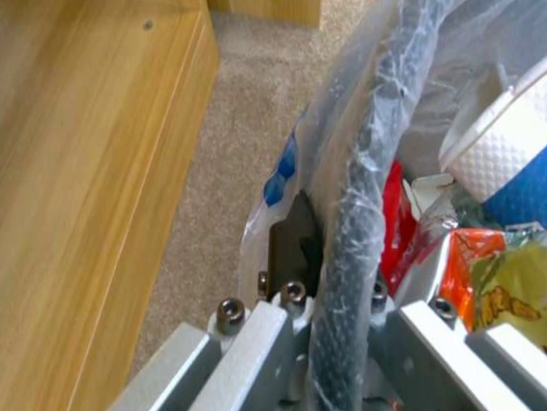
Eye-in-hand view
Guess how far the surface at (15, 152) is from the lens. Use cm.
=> 38 cm
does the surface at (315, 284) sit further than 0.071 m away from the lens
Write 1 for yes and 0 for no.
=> 1
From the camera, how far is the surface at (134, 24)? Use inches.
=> 17 in
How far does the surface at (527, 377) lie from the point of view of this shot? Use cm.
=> 7 cm
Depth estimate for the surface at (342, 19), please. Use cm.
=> 54 cm
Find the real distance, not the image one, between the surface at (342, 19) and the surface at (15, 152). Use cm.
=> 49 cm
